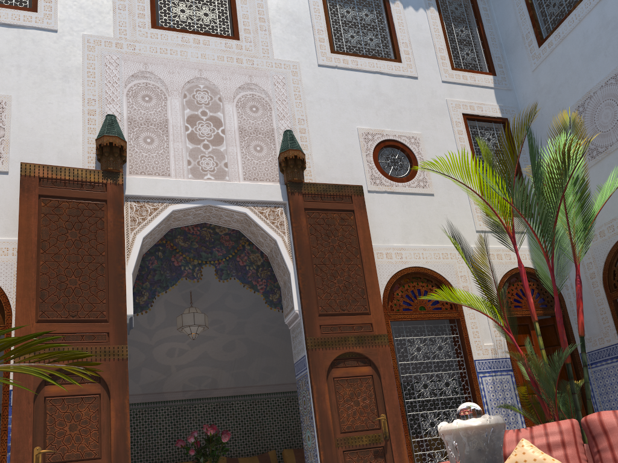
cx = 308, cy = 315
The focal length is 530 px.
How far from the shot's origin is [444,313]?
3829 mm

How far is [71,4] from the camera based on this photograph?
368 cm

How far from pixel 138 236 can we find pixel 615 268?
336 cm

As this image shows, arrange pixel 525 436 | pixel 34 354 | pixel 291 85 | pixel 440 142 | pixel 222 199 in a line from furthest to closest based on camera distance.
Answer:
1. pixel 440 142
2. pixel 291 85
3. pixel 222 199
4. pixel 34 354
5. pixel 525 436

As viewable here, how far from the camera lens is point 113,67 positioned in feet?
11.9

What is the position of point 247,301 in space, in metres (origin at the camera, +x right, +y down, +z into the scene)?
(-0.69, -0.15, 5.88)

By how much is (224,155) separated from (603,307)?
2.99 metres

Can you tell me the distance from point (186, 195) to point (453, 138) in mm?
2300

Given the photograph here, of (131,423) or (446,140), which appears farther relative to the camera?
(131,423)

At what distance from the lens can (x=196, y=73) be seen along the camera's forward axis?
3813 mm

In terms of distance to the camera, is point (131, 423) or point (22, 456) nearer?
point (22, 456)

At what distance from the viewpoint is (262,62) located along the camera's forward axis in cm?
402

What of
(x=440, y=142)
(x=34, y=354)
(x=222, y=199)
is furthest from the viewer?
(x=440, y=142)

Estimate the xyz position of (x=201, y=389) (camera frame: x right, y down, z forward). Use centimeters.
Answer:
(-111, 77, 543)

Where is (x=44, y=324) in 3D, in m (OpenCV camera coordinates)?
(-1.45, 0.05, 2.90)

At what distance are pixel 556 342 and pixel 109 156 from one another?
3.52m

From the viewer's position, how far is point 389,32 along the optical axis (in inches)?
180

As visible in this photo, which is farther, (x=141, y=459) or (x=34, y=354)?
(x=141, y=459)

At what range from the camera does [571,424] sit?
102 inches

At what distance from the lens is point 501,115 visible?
15.2 ft

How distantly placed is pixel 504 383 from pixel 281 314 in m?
2.80

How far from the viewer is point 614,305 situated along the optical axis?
12.7 feet

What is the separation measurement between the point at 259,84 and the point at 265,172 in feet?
2.46
